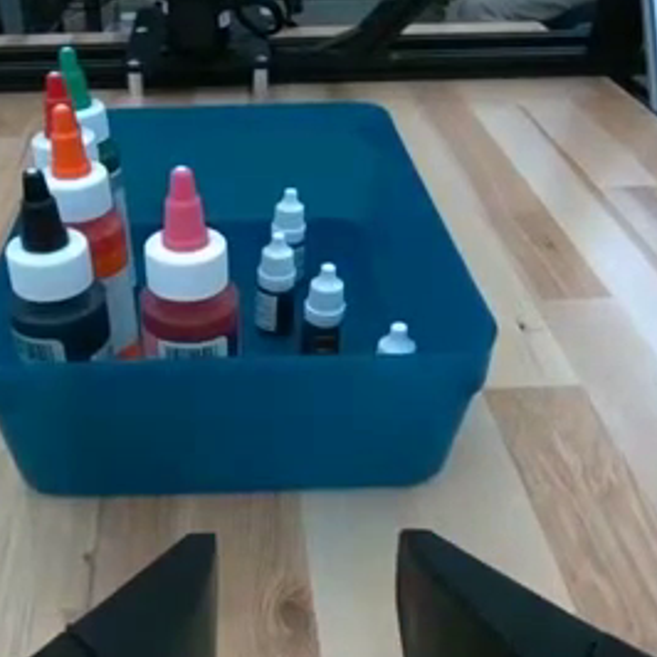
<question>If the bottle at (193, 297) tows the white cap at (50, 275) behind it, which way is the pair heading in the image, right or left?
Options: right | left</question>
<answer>right</answer>
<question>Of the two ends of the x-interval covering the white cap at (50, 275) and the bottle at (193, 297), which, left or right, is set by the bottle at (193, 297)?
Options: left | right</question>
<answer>right</answer>
